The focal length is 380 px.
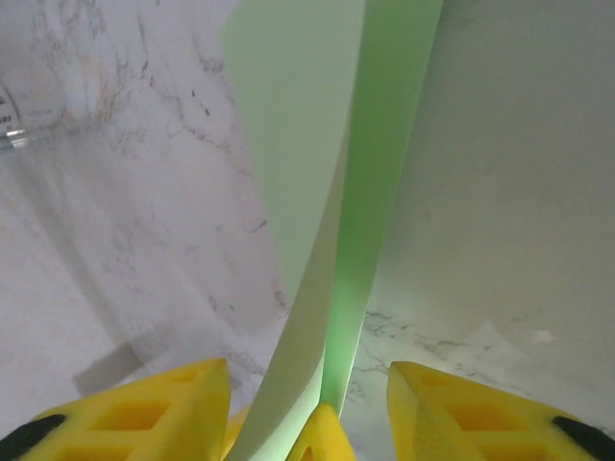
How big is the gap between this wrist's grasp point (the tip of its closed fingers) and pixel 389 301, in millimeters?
41

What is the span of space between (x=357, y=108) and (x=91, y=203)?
0.362 m

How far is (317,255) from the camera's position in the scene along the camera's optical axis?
10.7 centimetres

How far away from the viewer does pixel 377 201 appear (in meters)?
0.096

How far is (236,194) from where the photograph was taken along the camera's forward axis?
16.1cm

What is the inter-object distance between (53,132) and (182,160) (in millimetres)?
265

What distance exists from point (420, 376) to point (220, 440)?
4.9 cm

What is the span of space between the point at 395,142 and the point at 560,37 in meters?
0.037

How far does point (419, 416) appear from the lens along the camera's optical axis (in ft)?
0.229

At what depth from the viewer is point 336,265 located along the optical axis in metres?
0.105

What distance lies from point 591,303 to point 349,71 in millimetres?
75

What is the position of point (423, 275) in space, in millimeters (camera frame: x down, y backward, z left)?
(12, -106, -33)

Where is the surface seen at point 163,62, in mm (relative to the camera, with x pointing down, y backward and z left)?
(-72, -158, 61)

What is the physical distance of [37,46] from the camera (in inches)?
11.01

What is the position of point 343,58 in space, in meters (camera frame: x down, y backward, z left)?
(-0.044, -0.095, -0.009)

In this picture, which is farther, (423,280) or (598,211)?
(423,280)

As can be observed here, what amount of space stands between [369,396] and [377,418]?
1.2cm

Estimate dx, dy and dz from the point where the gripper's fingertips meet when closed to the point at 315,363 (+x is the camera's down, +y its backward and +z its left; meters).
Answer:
(0.004, -0.024, -0.002)

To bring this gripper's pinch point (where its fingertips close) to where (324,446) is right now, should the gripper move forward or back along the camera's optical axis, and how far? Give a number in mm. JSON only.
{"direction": "forward", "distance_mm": 21}

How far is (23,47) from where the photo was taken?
1.017 feet

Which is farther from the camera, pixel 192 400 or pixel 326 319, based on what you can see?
pixel 326 319

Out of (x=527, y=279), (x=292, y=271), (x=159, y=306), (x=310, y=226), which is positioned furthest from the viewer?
(x=159, y=306)

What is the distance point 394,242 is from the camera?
0.357 feet

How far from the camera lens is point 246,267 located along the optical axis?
0.185 meters

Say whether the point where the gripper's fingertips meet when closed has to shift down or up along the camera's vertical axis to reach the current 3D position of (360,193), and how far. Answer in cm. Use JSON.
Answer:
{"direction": "up", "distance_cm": 4.6}

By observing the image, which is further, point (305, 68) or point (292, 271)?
point (292, 271)

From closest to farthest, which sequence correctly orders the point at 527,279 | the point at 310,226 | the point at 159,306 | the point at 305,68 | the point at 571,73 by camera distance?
the point at 571,73
the point at 527,279
the point at 305,68
the point at 310,226
the point at 159,306
